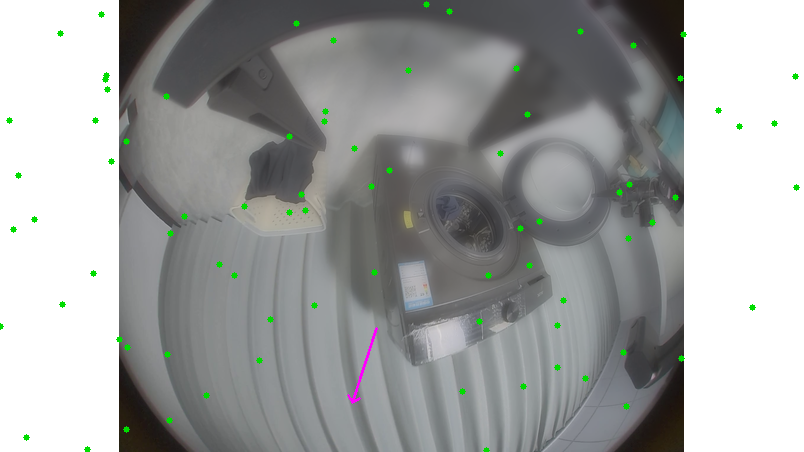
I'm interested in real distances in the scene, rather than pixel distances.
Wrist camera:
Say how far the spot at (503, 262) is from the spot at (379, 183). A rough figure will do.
515 millimeters
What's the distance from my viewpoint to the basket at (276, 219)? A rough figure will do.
635 millimeters
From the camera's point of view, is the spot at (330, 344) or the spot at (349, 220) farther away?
the spot at (349, 220)
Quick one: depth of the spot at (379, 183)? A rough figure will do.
557 millimeters
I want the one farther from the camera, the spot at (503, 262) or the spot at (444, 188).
the spot at (444, 188)
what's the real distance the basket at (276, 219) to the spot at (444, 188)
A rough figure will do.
796 millimeters
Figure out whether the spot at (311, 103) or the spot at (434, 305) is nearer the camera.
the spot at (434, 305)
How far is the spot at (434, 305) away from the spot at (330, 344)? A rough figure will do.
720 millimeters
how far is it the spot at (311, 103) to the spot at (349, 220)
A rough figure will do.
678 millimeters
